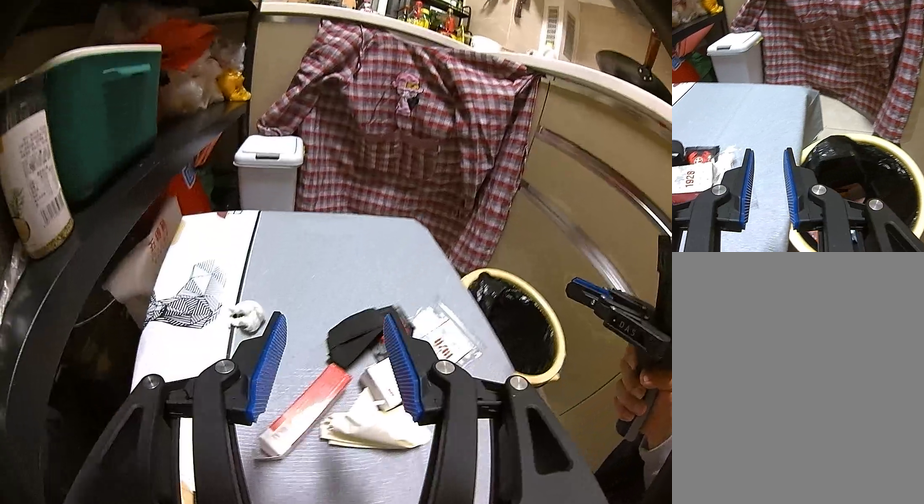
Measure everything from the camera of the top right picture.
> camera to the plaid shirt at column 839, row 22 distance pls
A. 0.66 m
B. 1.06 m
A. 0.66 m
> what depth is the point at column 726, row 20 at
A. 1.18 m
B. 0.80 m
B. 0.80 m
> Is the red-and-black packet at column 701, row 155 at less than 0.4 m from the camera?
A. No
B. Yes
B. Yes
